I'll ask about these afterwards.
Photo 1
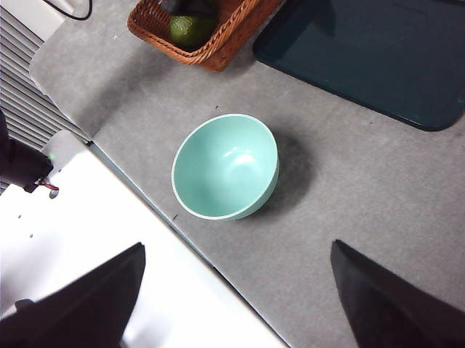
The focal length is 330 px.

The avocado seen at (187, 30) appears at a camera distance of forty-six centimetres.
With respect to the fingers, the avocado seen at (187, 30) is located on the left.
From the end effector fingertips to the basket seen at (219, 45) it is thirty-three centimetres.
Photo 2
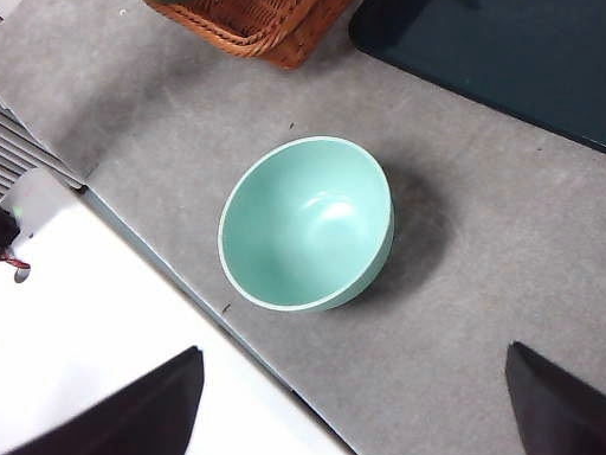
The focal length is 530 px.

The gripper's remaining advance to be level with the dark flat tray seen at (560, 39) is thirty centimetres.
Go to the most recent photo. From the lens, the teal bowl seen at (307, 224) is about thirty-nine centimetres away.
